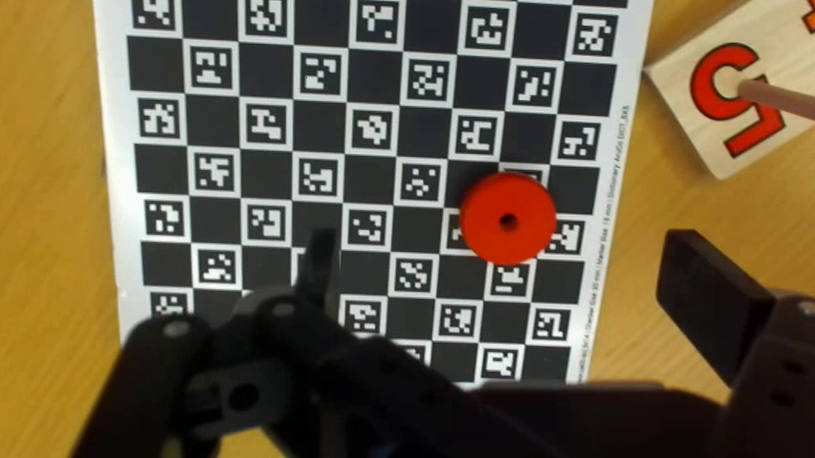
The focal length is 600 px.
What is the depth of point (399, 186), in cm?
23.5
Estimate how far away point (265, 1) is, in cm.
21.4
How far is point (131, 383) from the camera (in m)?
0.093
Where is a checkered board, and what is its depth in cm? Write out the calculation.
Pixel: (366, 50)
Endpoints: (105, 126), (629, 126)
Apparent size = 629 - 105 = 524 px
Physical size: about 19.9 cm
Depth = focal length * physical size / apparent size = 600 * 19.9 / 524 = 22.8 cm
